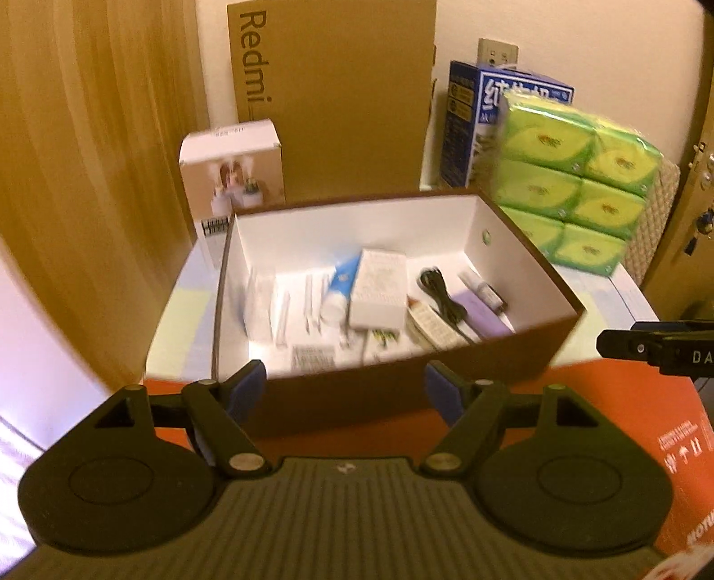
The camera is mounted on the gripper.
Which is closer to where the photo was taken from, the point at <143, 153> or the point at <493, 357>? Answer: Looking at the point at <143, 153> and the point at <493, 357>, the camera sits closer to the point at <493, 357>.
The box located at <356, 223> closer than 22cm to the lens? Reply YES or NO. (Use "can't see it" if it's out of view.) Answer: NO
the depth at the point at <149, 97> in centimetres? Answer: The scene depth at the point at <149, 97> is 32.4cm.
Tell me how far into the scene the door located at <86, 178> sits, measured from the camera. Report lengths in centimetres. (Use "can't see it" if it's out of view.) Answer: The depth of the door located at <86, 178> is 23.6cm.
